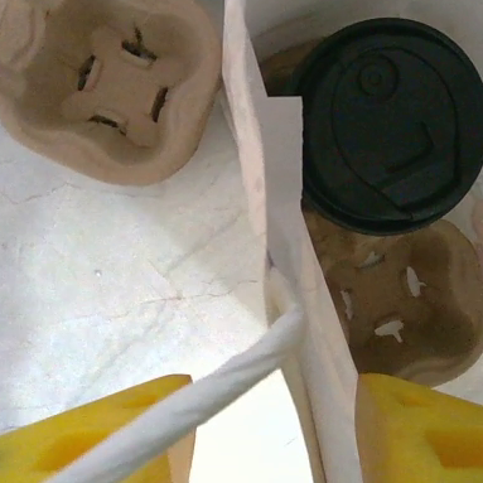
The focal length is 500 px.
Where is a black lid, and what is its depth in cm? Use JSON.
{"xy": [395, 96], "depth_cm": 18.8}
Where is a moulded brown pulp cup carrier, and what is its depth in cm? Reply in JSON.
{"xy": [95, 56], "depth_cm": 27.5}
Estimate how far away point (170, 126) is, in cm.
26.9
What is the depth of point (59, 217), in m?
0.317
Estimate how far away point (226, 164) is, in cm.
32.5
